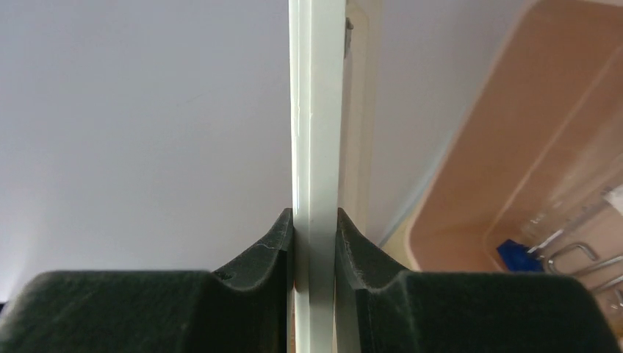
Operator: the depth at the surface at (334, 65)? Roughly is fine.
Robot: 9 cm
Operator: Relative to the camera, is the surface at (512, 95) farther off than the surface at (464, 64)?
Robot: nope
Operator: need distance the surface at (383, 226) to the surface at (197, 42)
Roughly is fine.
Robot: 53 cm
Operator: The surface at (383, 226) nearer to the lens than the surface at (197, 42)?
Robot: nope
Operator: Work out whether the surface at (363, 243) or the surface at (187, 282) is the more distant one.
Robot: the surface at (363, 243)
